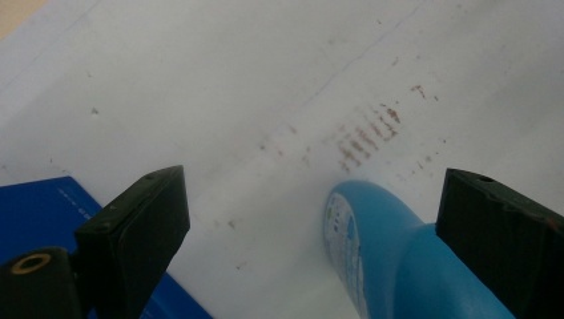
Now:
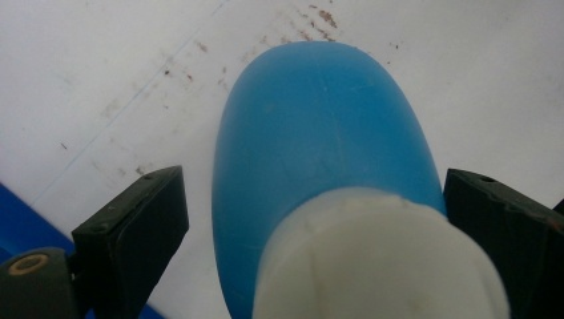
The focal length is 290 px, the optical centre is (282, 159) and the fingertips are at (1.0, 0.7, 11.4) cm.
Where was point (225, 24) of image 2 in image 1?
[313, 113]
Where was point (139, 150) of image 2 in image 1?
[232, 207]
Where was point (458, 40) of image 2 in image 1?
[492, 139]
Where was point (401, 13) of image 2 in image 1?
[450, 116]
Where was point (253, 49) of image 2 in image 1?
[333, 135]
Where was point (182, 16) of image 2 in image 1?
[280, 104]
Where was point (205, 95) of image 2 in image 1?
[291, 168]
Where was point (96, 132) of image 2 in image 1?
[200, 190]
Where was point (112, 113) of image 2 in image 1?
[214, 176]
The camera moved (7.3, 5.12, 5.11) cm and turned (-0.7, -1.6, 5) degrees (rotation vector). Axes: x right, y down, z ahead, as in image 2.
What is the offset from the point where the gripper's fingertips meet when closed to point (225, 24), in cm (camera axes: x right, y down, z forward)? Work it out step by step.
Same point in image 1: (313, 113)
Lens distortion: small
With the camera's turn undone = (313, 113) rotated by (0.7, 1.6, -5) degrees = (317, 106)
Disparity in x = 317 - 225 = 92 px
Pixels from centre = 317 - 282 = 35 px
Depth = (focal length * move right - pixels from centre * move ahead) / disparity = (290 * 7.3 - 35 * 5.11) / 92 = (2117 - 178.85) / 92 = 1938.15 / 92 = 21.1 cm
Right of the camera = (x - centre x) * depth / focal length = (225 - 282) * 21.1 / 290 = -4.1 cm
Down from the camera = (y - centre y) * depth / focal length = (24 - 159) * 21.1 / 290 = -9.8 cm
From the fingertips = (right, down, depth) - fingertips = (-4.1, -9.8, 21.1) - (1.0, 0.7, 11.4) = (-5.1, -10.5, 9.7) cm
If I closed now, would that point be between the fingertips? no
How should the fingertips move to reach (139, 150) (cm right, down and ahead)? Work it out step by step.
Same point in image 1: (232, 207)
Lens distortion: small
With the camera's turn undone = (232, 207) rotated by (0.7, 1.6, -5) degrees = (245, 207)
Disparity in x = 245 - 139 = 106 px
Pixels from centre = 245 - 282 = -37 px
Depth = (focal length * move right - pixels from centre * move ahead) / disparity = (290 * 7.3 - (-37) * 5.11) / 106 = (2117 - (-189.07)) / 106 = 2306.07 / 106 = 21.8 cm
Right of the camera ≈ -10.9 cm
Down from the camera ≈ -0.7 cm
From the fingertips = (right, down, depth) - fingertips = (-10.9, -0.7, 21.8) - (1.0, 0.7, 11.4) = (-11.9, -1.4, 10.4) cm
If I closed now, would that point be between the fingertips? no
